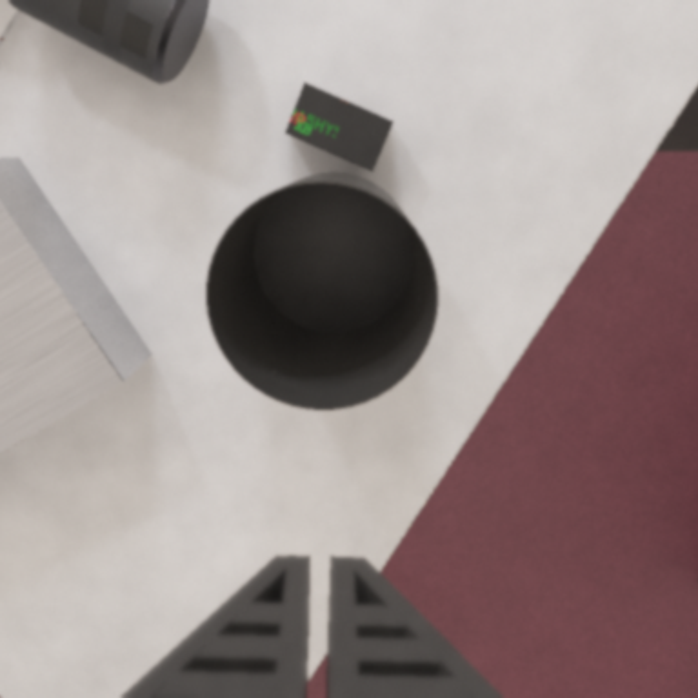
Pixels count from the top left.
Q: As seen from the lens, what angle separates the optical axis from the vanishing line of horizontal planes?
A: 75 deg
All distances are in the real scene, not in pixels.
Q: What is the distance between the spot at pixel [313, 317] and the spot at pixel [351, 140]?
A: 14 cm
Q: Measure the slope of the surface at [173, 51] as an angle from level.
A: 89 deg
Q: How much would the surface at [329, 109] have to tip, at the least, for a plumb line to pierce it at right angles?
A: 0 deg
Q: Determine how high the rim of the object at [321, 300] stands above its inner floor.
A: 17 cm
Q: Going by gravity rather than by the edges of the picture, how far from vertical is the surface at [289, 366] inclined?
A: 0 deg
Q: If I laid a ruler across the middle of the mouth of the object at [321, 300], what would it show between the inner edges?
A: 12 cm
